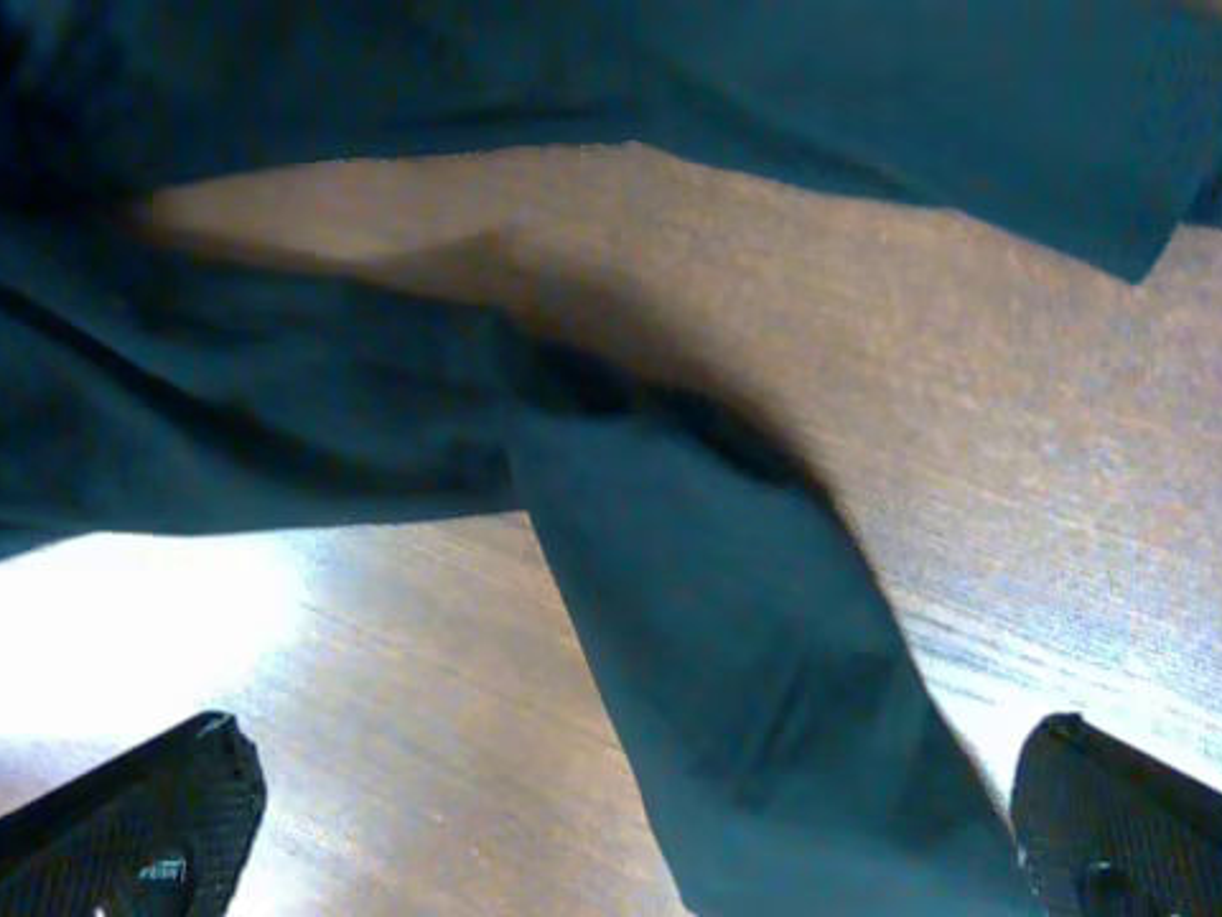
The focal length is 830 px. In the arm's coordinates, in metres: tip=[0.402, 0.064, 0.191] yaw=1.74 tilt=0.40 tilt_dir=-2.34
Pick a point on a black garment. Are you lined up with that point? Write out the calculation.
Black garment: at (90, 383)
Where the gripper would land: (770, 502)
Gap right in the image: about -0.280 m
Gap up in the image: about 0.036 m
Image right, in the arm's axes = (cos(yaw), sin(yaw)) = (cos(1.74), sin(1.74)) = (-0.168, 0.986)
Image up, in the arm's axes = (-sin(yaw), cos(yaw)) = (-0.986, -0.168)
Move = gap right * image right + gap up * image up = -0.280 * (-0.168, 0.986) + 0.036 * (-0.986, -0.168) = (0.012, -0.282) m
Target = tip + move = (0.402, 0.064) + (0.012, -0.282) = (0.414, -0.218) m
Length of the move = sqrt(0.012^2 + (-0.282)^2) = 0.282 m
Lined up (within 0.02 m)? 0.282 >= 0.02, so no
